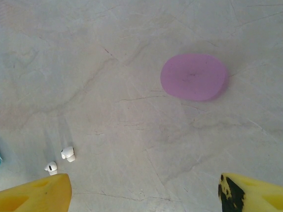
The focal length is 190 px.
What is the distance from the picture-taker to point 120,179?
0.789 ft

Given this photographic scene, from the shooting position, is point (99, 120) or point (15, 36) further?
point (15, 36)

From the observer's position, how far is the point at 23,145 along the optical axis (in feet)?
1.28

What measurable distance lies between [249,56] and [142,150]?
0.470 ft

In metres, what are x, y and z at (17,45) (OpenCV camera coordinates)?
(-0.276, -0.135, 0.430)

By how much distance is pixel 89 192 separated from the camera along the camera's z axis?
10.72 inches

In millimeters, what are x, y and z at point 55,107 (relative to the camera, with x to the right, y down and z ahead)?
(-148, 3, 332)

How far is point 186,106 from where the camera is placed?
0.644ft

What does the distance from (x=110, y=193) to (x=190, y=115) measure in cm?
14.8

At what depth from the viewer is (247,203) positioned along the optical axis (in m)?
0.07

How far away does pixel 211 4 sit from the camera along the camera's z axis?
0.19 metres

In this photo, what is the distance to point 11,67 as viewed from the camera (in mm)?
443

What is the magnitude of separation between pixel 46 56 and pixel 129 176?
0.27 metres

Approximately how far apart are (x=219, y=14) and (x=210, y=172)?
5.87 inches

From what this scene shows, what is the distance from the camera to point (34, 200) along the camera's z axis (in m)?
0.07

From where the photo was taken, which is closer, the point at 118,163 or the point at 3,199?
the point at 3,199

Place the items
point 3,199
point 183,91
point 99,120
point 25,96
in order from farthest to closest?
point 25,96 > point 99,120 > point 183,91 > point 3,199

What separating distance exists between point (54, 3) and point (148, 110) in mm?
284

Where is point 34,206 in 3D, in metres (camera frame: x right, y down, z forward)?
(-0.036, 0.034, 0.064)

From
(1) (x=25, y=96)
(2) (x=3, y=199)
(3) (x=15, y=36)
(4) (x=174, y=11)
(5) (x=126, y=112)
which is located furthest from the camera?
(3) (x=15, y=36)

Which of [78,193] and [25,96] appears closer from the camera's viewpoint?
[78,193]

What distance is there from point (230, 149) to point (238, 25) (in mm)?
111

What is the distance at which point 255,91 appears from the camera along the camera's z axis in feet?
0.53
